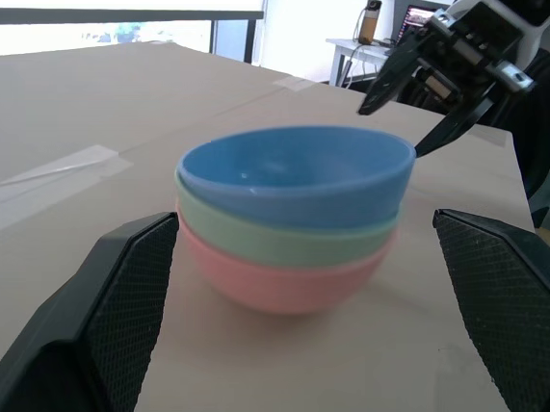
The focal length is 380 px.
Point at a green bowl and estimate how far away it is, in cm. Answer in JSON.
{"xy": [260, 244], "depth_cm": 18.9}
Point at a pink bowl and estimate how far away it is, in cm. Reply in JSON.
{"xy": [271, 290], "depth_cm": 20.3}
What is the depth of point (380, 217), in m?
0.202
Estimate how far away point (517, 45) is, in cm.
25.7
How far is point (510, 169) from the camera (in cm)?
52.9
